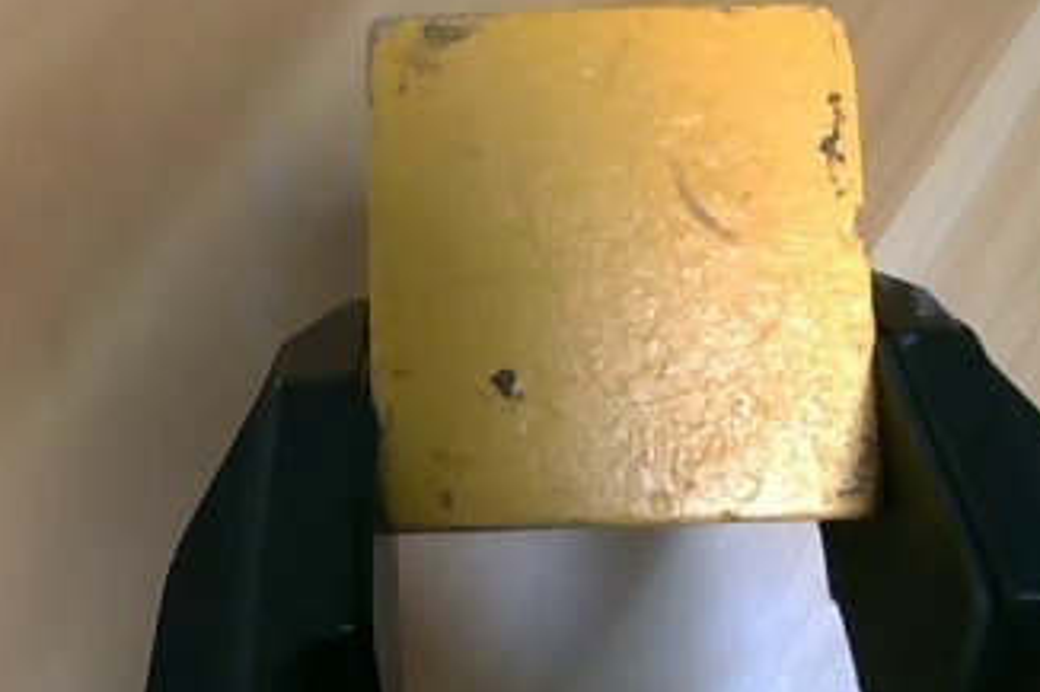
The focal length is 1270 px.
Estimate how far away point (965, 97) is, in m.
0.176
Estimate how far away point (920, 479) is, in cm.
9.0
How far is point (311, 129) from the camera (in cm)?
17.1
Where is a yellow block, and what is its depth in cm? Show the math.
Location: (620, 275)
Edge pixels: (614, 9), (626, 523)
Apparent size = √((626 − 614)² + (523 − 9)²) = 514 px
Physical size ≈ 4.2 cm
Distance = focal length × physical size ÷ apparent size = 1270 × 4.2 ÷ 514 = 10.4 cm
